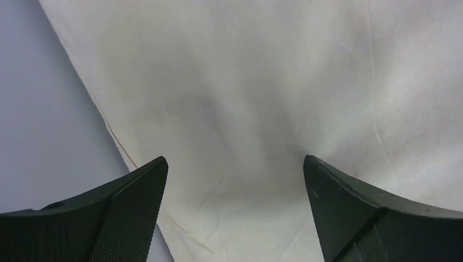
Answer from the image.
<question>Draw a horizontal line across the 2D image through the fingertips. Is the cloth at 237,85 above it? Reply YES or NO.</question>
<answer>YES</answer>
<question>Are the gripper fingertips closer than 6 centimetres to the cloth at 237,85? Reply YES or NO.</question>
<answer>YES</answer>
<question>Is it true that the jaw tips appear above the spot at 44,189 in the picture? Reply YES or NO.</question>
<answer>YES</answer>
